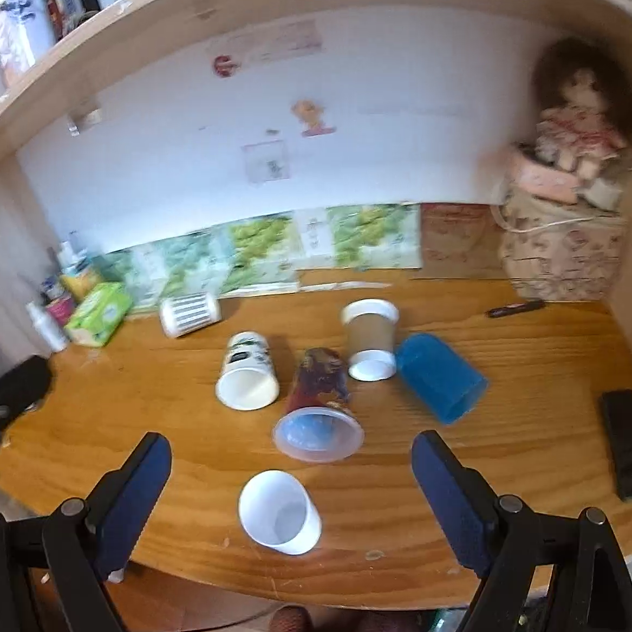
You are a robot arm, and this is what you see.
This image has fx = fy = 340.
To move the blue cup @ 440,376 onto the spot of the grid-patterned cup @ 189,313 by the shortest path, which way does it go in the image, right or left?
Left
Turn the image a quarter turn counterclockwise. Which of the grid-patterned cup @ 189,313 or the small plain white cup @ 280,512 would then be further right?
The small plain white cup
Suppose the image were accidentally flipped top-to-bottom. On which side of centre would the grid-patterned cup @ 189,313 then be, right or left?
Left
If the grid-patterned cup @ 189,313 were put where the blue cup @ 440,376 is and the blue cup @ 440,376 where the grid-patterned cup @ 189,313 is, would the blue cup @ 440,376 be moving toward the camera?
No
Trimming the image upward from its lower edge, which of the small plain white cup @ 280,512 or the red patterned cup @ 319,405 is the first to be trimmed off?
The small plain white cup
